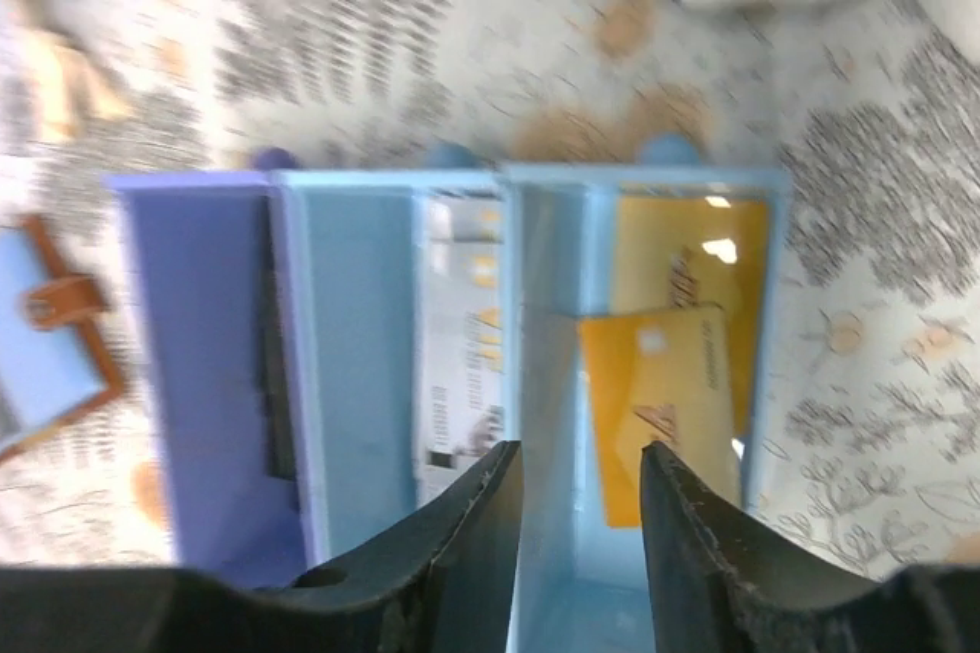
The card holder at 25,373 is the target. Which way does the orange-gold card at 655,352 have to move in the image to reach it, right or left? left
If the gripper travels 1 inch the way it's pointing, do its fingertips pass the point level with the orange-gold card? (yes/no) no
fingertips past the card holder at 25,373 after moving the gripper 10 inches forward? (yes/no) yes
